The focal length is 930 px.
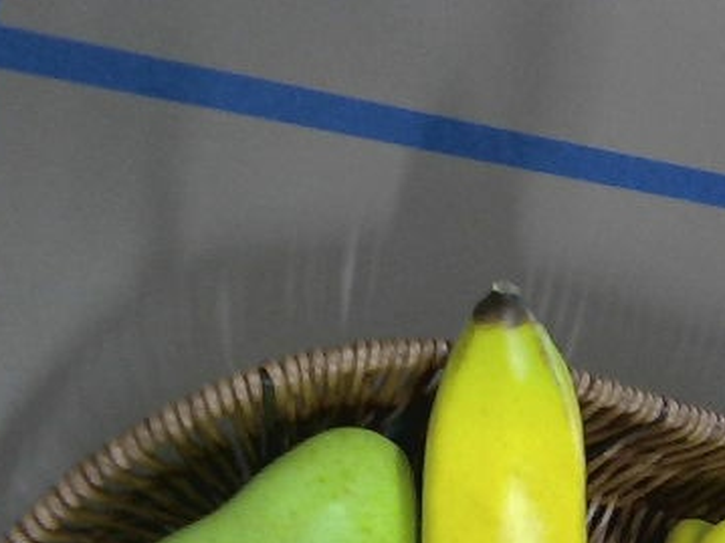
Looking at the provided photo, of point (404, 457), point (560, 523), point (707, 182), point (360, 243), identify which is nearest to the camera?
point (560, 523)

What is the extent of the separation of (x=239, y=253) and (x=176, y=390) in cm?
3.9

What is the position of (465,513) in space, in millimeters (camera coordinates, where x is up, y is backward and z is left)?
(-50, -195, -21)

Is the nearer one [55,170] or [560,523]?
[560,523]

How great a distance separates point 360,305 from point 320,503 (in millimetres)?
63

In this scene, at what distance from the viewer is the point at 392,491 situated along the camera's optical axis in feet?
0.703

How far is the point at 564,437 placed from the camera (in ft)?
0.637

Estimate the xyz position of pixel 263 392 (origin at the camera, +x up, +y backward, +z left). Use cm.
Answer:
(-2.7, -20.9, 2.2)

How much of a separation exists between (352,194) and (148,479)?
89 millimetres

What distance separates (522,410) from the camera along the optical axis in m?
0.192

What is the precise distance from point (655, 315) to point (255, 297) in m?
0.122

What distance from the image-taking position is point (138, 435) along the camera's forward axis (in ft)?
0.661

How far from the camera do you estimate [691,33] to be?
0.270 meters

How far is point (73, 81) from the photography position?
0.736 ft

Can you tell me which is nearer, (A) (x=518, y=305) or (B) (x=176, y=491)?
(A) (x=518, y=305)

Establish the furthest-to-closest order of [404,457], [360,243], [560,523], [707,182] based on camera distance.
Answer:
[707,182], [360,243], [404,457], [560,523]

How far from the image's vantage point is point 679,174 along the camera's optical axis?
10.90 inches

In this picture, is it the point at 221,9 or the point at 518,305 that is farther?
the point at 221,9

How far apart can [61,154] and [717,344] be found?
0.201 meters

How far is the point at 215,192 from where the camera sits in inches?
9.38

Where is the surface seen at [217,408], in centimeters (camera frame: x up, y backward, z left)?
(-3.0, -20.5, 3.2)

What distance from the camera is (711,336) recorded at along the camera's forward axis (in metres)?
0.289

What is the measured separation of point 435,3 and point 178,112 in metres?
0.074
